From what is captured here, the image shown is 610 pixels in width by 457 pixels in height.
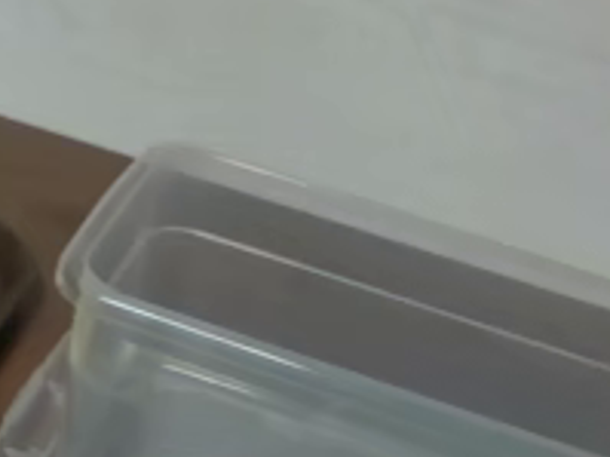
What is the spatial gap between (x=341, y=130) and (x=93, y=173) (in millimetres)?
147

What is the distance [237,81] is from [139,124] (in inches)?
2.63

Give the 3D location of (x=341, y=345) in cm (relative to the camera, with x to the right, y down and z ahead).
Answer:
(1.4, 4.7, 39.8)

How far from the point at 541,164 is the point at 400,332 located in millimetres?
230

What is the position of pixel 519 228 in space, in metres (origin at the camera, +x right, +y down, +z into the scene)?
(0.125, 0.001, 0.606)

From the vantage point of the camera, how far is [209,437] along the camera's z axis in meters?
0.28

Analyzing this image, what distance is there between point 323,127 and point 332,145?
0.01 metres

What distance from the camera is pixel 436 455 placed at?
275mm

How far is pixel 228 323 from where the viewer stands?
39.4cm

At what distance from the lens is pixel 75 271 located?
0.930 feet

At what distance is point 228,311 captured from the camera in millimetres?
393

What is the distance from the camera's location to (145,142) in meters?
0.61

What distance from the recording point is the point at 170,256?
37.7cm

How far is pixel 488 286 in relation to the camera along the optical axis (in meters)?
0.39

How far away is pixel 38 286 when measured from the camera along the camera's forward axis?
0.44 m

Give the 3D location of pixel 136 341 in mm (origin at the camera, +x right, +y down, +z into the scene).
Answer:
(-48, 32, 277)

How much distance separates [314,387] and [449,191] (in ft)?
1.13
